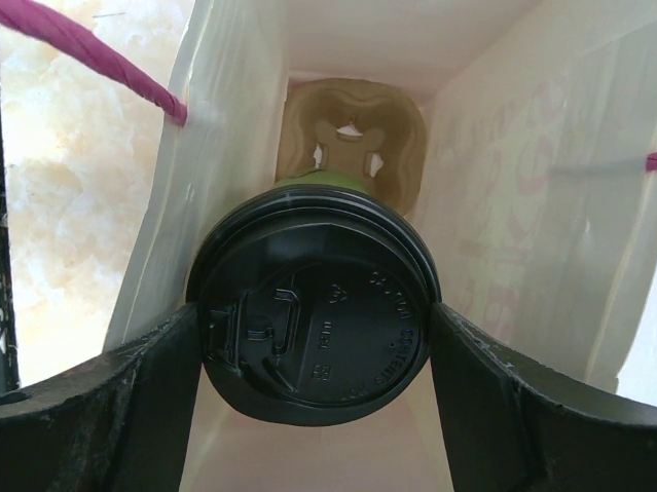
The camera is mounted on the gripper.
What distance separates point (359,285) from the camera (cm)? 14.0 cm
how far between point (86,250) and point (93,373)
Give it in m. 0.239 m
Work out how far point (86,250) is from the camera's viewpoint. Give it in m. 0.294 m
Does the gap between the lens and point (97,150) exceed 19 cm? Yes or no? Yes
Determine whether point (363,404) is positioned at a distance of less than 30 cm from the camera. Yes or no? Yes
